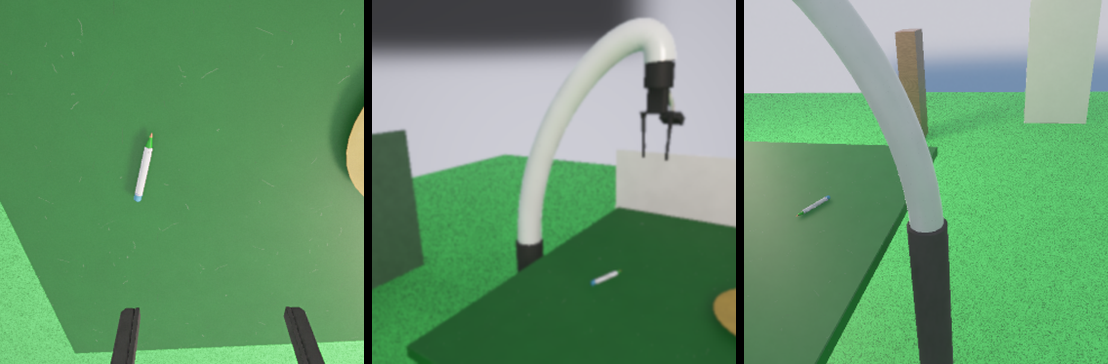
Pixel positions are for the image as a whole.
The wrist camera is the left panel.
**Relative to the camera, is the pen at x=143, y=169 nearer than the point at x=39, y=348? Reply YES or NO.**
YES

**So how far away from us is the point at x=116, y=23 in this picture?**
About 354 mm from the camera.

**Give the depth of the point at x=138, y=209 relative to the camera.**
I'd estimate 492 mm.

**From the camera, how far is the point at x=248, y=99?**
Close to 397 mm.

